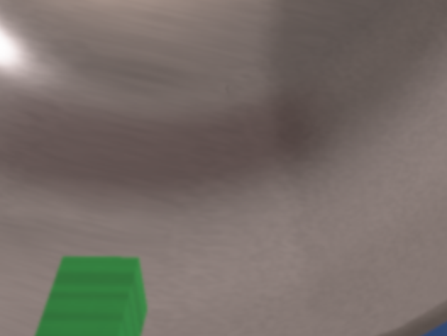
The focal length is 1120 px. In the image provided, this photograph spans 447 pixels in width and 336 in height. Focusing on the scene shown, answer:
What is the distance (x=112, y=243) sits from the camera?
0.215 metres

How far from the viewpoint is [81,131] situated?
0.745ft

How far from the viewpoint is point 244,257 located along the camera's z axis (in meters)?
0.208

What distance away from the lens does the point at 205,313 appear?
0.201m

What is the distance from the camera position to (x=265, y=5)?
0.223m

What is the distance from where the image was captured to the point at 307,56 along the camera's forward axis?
22.1 centimetres

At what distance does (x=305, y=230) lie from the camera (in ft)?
0.678

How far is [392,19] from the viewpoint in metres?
0.213
